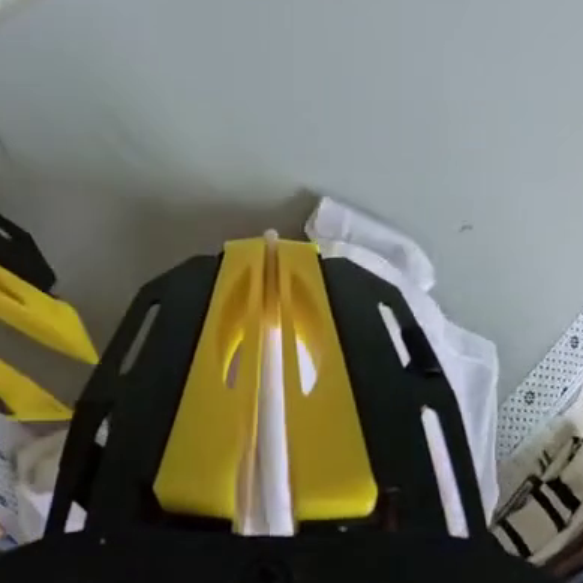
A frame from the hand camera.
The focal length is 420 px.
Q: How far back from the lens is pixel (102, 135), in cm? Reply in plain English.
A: Pixel (102, 135) has a depth from the camera of 33.8 centimetres.
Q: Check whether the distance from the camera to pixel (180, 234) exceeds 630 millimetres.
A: No
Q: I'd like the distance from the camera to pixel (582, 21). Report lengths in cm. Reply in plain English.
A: Pixel (582, 21) sits 46.6 centimetres from the camera.
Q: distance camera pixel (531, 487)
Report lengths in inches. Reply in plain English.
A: Pixel (531, 487) sits 16.8 inches from the camera.
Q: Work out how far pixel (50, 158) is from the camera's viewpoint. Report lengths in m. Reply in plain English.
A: From the lens, pixel (50, 158) is about 0.333 metres away.
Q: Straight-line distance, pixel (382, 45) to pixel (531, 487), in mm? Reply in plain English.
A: The segment joining pixel (382, 45) and pixel (531, 487) has a length of 514 millimetres.
